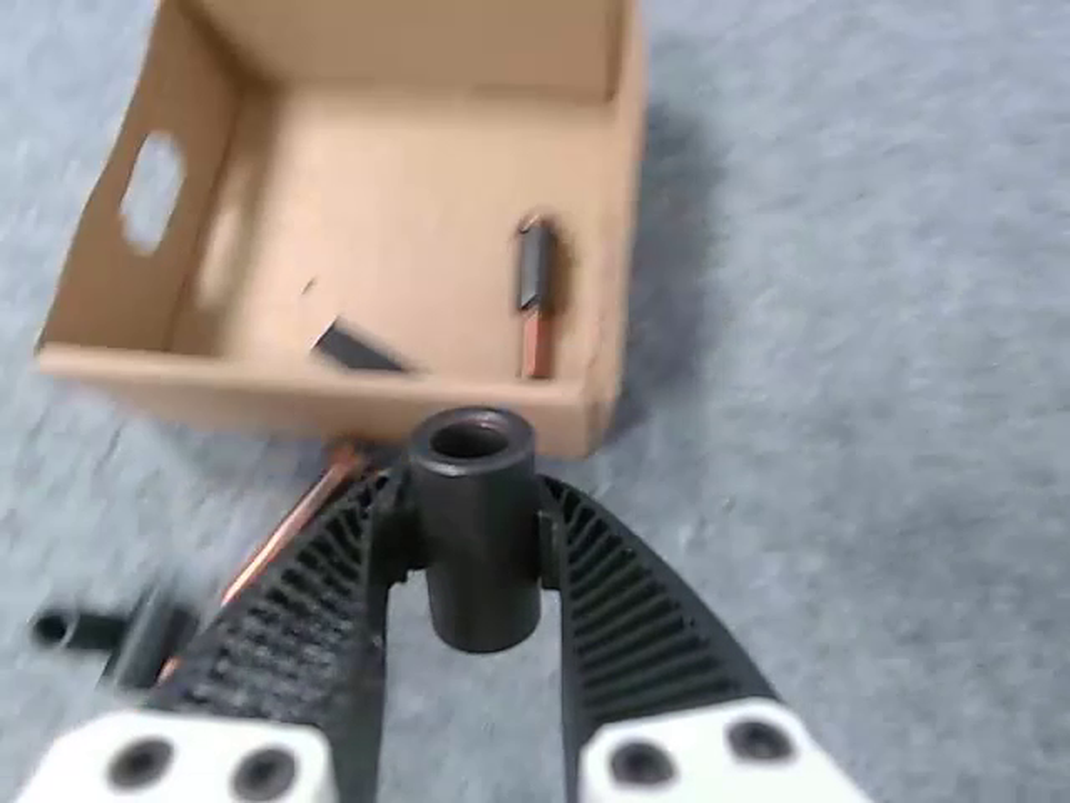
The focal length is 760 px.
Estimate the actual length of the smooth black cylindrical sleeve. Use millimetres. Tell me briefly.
Taking its longest dimension, the smooth black cylindrical sleeve measures about 43 millimeters.
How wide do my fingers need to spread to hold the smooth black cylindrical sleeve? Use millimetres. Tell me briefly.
The smooth black cylindrical sleeve is approximately 19 millimeters in width.
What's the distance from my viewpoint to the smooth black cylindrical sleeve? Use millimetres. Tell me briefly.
The camera sees the smooth black cylindrical sleeve at a depth of 122 millimeters.
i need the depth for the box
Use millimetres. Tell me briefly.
The box is at a depth of 241 millimeters.
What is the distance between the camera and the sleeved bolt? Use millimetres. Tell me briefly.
The distance from the camera to the sleeved bolt is 290 millimeters.
